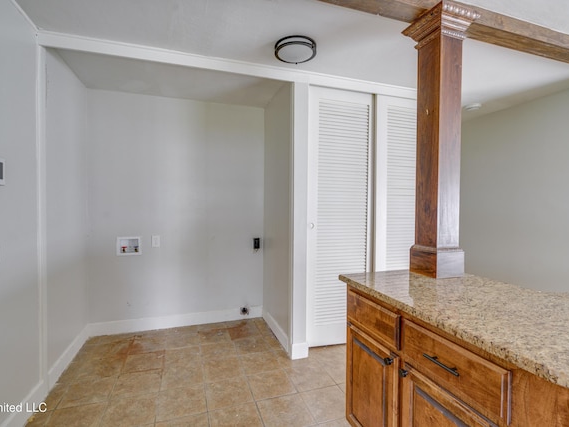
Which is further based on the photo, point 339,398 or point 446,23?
point 339,398

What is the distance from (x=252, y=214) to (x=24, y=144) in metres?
2.00

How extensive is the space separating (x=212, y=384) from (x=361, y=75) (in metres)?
2.74

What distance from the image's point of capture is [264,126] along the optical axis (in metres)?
3.23

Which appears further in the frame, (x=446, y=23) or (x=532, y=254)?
(x=532, y=254)

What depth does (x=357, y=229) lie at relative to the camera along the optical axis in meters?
2.69

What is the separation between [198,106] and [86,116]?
1.05 m

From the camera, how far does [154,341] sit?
2.66m

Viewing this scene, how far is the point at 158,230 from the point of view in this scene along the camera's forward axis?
292 cm

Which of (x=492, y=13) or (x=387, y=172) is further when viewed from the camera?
(x=387, y=172)

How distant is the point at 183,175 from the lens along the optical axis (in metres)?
2.99

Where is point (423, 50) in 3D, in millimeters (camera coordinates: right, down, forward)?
(763, -896, 1583)

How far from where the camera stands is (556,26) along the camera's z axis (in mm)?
1773

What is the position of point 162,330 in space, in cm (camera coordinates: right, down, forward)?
(-125, 120, 289)

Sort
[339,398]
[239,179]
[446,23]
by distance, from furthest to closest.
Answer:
[239,179], [339,398], [446,23]

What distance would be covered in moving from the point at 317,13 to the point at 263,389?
246cm

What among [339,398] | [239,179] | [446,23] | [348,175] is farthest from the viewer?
[239,179]

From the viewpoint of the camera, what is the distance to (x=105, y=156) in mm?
2752

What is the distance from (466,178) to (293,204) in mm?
2699

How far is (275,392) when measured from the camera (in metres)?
1.99

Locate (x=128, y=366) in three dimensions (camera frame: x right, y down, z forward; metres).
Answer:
(-1.25, 1.22, 2.25)

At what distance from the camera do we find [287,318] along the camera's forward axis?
2.53 m

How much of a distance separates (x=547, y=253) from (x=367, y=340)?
2681 mm
